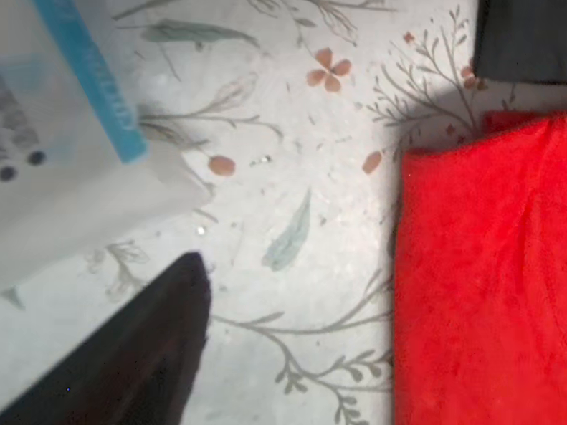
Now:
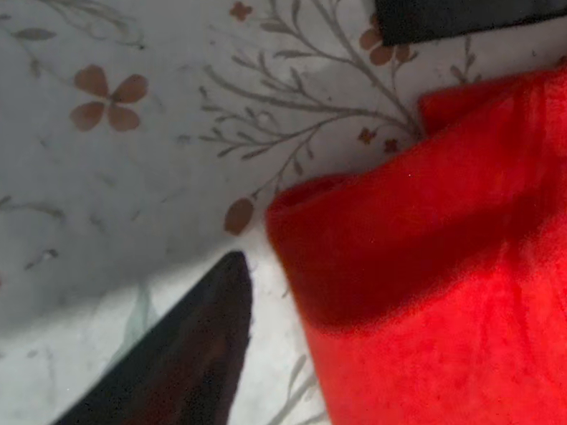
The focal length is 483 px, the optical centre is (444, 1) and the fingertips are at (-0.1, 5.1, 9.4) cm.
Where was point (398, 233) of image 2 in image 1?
[468, 189]
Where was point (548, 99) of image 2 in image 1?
[562, 126]
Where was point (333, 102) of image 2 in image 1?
[439, 104]
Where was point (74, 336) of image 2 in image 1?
[260, 218]
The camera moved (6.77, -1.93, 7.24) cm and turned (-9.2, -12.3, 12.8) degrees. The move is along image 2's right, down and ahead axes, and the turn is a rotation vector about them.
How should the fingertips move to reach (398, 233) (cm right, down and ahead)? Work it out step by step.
Match in image 1: (468, 189)
Lens distortion: small
With the camera's turn undone = (468, 189) rotated by (9.2, 12.3, -12.8) degrees = (603, 89)
Disparity in x = 603 - 398 = 205 px
Pixels from centre = 603 - 444 = 159 px
Depth = (focal length · move right - pixels from centre · move ahead) / disparity = (483 · 6.77 - 159 · 7.24) / 205 = (3269.91 - 1151.16) / 205 = 2118.75 / 205 = 10.3 cm
Right of the camera ≈ -1.0 cm
Down from the camera ≈ 4.6 cm
From the fingertips = (right, down, depth) - fingertips = (-1.0, 4.6, 10.3) - (-0.1, 5.1, 9.4) = (-0.9, -0.5, 0.9) cm
Between the fingers? maybe
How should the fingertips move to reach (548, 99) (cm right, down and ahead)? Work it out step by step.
Match in image 1: (562, 126)
Lens distortion: small
With the camera's turn undone = (562, 126) rotated by (9.2, 12.3, -12.8) degrees = (693, 11)
Disparity in x = 693 - 548 = 145 px
Pixels from centre = 693 - 444 = 249 px
Depth = (focal length · move right - pixels from centre · move ahead) / disparity = (483 · 6.77 - 249 · 7.24) / 145 = (3269.91 - 1802.76) / 145 = 1467.15 / 145 = 10.1 cm
Right of the camera ≈ 2.2 cm
Down from the camera ≈ 1.9 cm
From the fingertips = (right, down, depth) - fingertips = (2.2, 1.9, 10.1) - (-0.1, 5.1, 9.4) = (2.3, -3.2, 0.7) cm
Between the fingers? no
